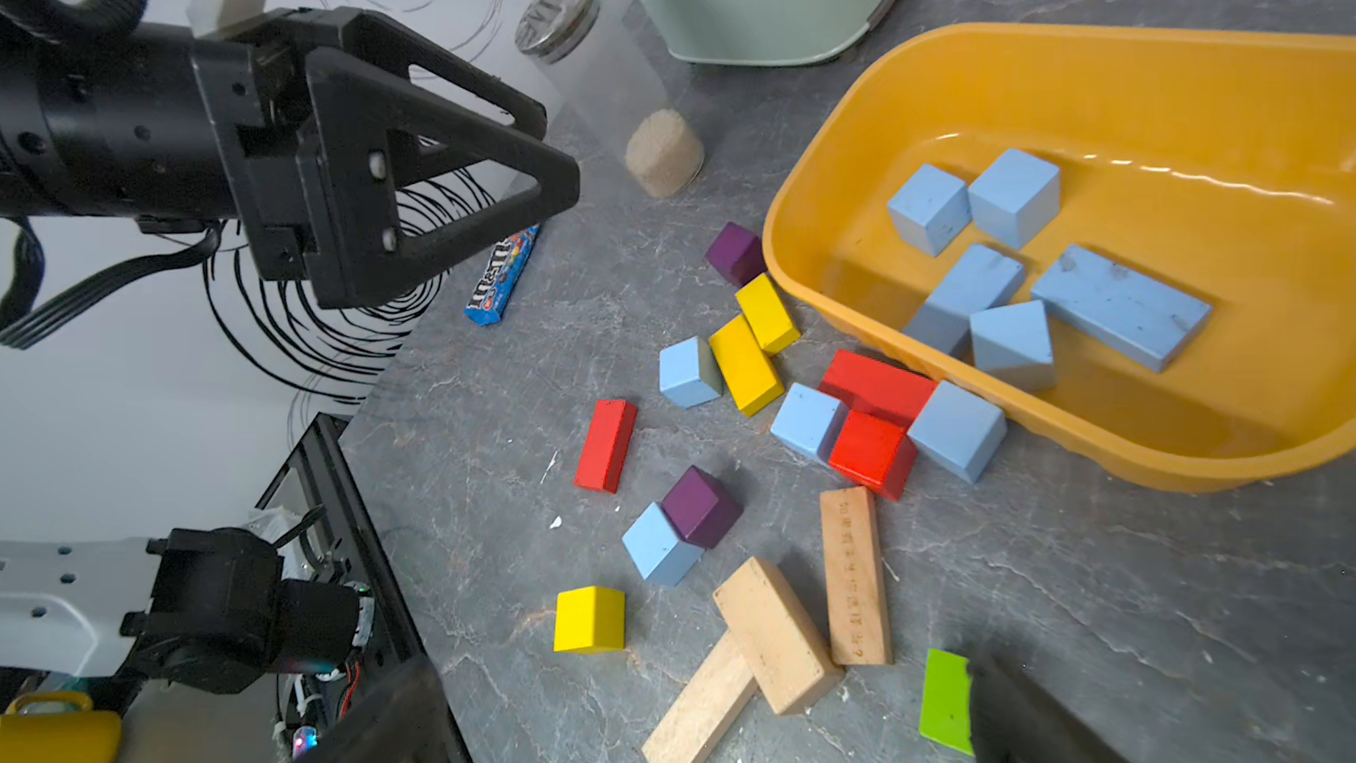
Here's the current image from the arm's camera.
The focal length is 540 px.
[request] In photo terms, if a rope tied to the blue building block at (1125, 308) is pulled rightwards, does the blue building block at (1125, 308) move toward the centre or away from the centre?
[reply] away from the centre
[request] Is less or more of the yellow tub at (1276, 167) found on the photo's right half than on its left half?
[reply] more
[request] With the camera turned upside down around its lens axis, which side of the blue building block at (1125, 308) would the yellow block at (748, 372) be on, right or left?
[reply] right
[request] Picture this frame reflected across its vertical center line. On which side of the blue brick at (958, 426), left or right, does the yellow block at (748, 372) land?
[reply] right
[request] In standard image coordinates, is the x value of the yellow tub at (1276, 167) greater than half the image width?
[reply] yes
